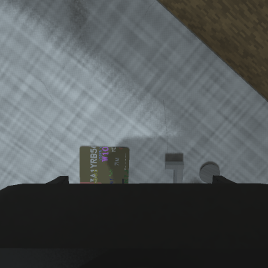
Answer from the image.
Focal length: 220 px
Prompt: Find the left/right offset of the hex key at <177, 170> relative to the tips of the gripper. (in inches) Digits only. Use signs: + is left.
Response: -1.6

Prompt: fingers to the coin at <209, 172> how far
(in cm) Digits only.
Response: 12.2

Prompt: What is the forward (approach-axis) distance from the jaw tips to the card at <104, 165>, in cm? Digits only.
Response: 8.7

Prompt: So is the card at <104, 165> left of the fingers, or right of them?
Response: left

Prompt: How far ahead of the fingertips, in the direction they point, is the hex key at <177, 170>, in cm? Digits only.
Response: 8.2

